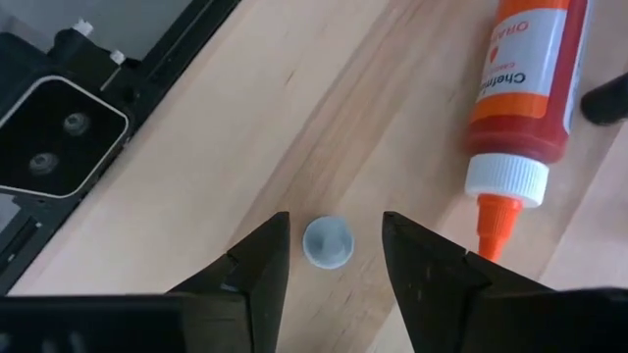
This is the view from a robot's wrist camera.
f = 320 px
> How far away from the viewer does the spot at column 169, row 184 sit? A rough figure will do.
Looks like 14 cm.
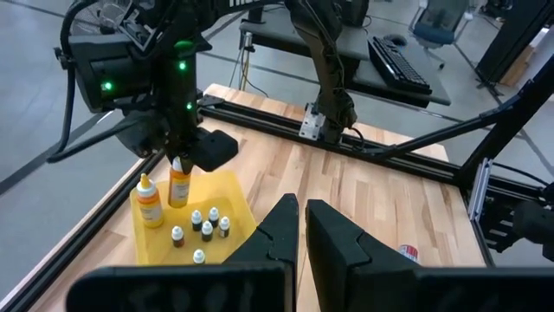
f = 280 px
> How far away from the viewer does the spot at column 321, row 269 sit? A rough figure will do.
Looks like 8 cm.
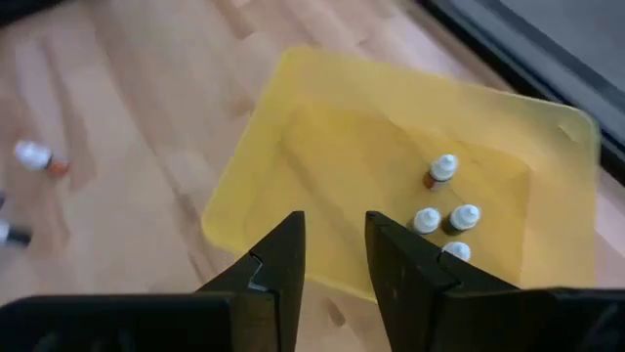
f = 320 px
> How far away from the viewer does the spot at column 525, row 90 sit? A rough figure will do.
Looks like 32 cm.
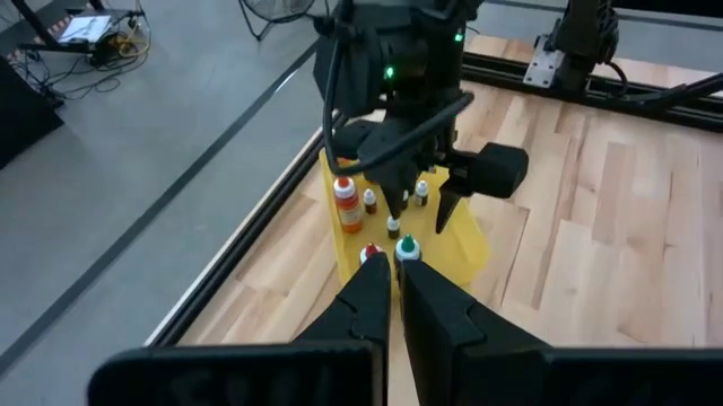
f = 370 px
> How far away from the viewer does the spot at column 25, row 133 sit? A rough figure will do.
Looks like 212 cm.
